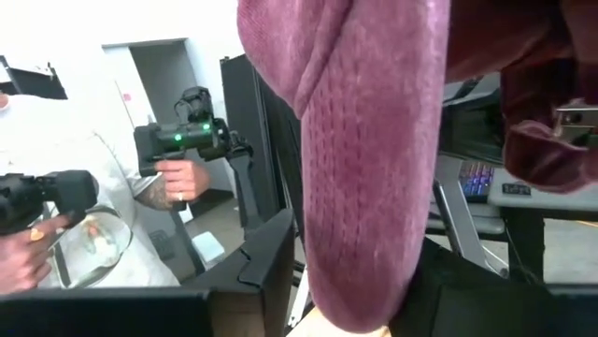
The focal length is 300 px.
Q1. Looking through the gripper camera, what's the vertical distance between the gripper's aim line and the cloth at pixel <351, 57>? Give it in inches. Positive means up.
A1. 2.2

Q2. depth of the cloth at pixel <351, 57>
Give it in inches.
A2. 2.4

